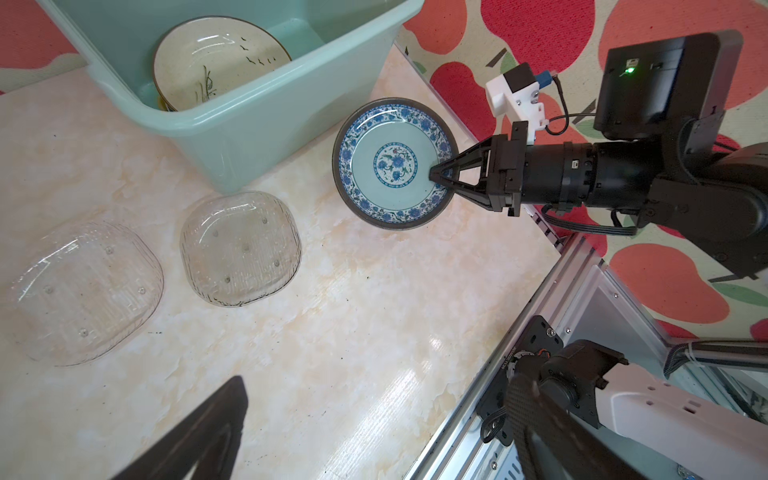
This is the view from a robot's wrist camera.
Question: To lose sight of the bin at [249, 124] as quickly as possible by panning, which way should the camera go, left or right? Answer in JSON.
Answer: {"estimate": "right"}

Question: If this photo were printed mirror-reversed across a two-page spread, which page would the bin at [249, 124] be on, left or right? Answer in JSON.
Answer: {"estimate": "right"}

